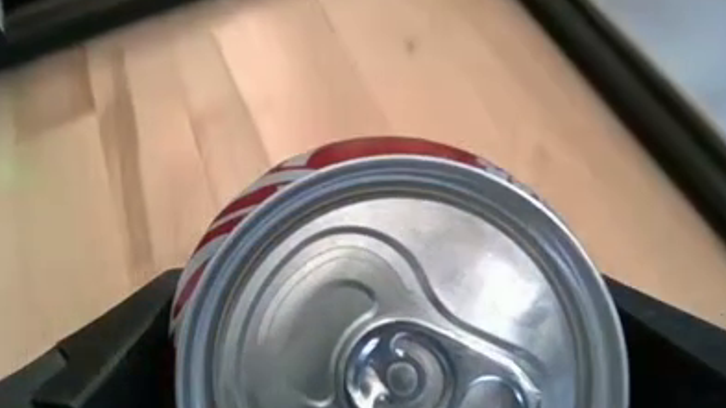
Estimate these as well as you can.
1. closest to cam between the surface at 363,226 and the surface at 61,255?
Looks like the surface at 363,226.
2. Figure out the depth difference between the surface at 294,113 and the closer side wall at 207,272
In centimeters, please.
By about 24.3 centimeters.
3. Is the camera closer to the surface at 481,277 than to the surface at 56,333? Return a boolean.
true
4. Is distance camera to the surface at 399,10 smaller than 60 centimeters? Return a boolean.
true
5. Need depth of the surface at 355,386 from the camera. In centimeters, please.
Looks like 6.8 centimeters.
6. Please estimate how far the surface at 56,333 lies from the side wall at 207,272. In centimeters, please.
Around 23.1 centimeters.
